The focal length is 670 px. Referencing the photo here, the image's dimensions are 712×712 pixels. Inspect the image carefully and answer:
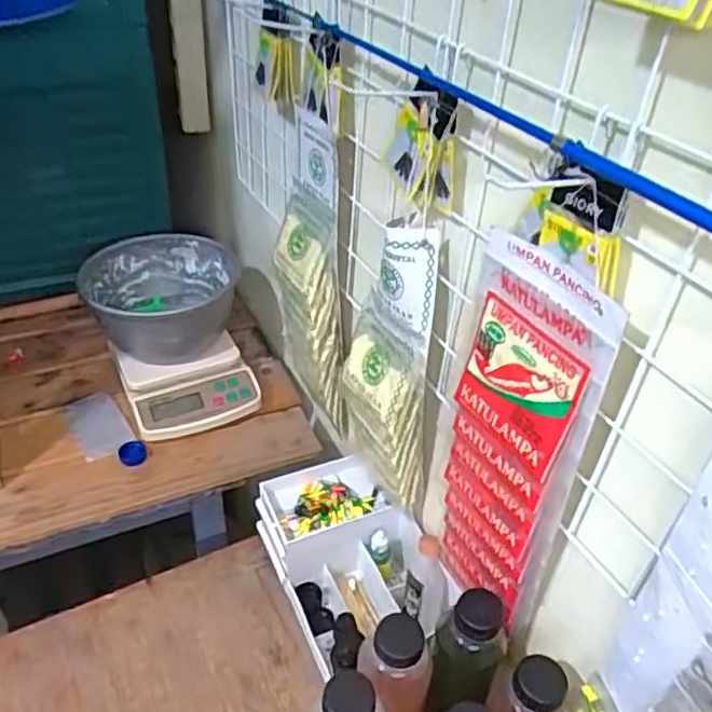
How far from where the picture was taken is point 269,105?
715 mm

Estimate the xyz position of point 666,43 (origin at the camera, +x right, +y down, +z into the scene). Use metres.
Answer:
(0.154, -0.155, 0.335)

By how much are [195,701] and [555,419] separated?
1.581 feet

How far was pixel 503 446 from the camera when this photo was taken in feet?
1.606

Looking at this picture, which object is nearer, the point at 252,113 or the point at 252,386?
the point at 252,113

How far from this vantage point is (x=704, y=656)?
38.1 cm

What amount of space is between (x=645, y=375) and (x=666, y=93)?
162 mm

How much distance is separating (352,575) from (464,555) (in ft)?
0.682

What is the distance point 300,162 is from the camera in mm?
697

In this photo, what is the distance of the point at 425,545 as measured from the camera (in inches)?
27.62

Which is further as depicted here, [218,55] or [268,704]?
[218,55]

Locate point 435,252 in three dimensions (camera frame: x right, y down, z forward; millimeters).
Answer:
(64, -83, 542)

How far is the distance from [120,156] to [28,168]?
14.8cm

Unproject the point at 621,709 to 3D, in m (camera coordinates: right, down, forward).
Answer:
(0.192, 0.256, 0.488)

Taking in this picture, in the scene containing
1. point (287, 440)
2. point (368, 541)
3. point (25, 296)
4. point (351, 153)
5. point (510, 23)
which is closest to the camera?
point (510, 23)

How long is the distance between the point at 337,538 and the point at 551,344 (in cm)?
40.0

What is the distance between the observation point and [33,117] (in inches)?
35.95

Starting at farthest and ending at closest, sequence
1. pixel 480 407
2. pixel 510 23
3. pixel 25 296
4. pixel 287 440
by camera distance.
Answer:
pixel 25 296, pixel 287 440, pixel 480 407, pixel 510 23

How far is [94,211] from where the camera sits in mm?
1117

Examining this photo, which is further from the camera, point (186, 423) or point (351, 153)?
point (186, 423)

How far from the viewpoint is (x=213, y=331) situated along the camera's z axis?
0.851 meters

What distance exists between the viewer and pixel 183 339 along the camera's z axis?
833 mm

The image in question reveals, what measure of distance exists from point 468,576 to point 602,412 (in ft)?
0.847
